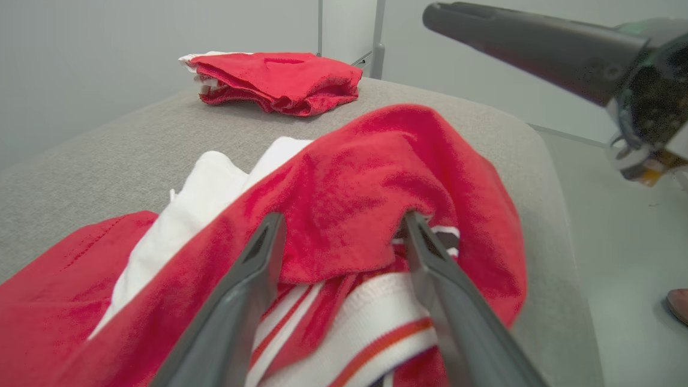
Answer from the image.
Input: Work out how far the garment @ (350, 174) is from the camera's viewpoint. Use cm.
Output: 10.8 centimetres
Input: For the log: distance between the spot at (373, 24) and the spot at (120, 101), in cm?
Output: 90.9 centimetres
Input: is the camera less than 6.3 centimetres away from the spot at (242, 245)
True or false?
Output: False
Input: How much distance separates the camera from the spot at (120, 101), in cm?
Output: 57.5 centimetres
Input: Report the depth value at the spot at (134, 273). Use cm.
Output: 12.6 centimetres
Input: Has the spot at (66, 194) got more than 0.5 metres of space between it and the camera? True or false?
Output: False
